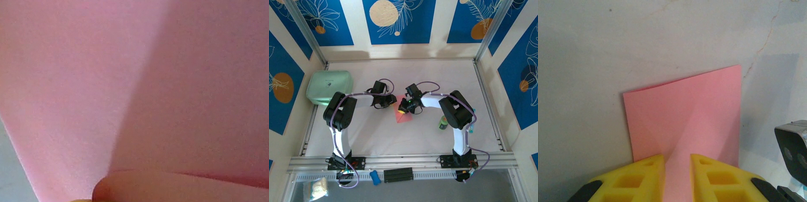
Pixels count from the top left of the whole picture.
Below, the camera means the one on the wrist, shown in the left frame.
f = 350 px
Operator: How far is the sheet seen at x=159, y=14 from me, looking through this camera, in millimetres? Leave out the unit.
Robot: 58
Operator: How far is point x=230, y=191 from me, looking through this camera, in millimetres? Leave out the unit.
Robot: 66
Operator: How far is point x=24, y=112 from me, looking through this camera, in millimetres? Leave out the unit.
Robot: 96
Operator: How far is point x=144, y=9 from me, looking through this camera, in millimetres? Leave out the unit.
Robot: 59
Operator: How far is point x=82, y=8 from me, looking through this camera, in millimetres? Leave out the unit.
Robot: 66
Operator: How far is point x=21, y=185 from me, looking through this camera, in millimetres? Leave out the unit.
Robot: 118
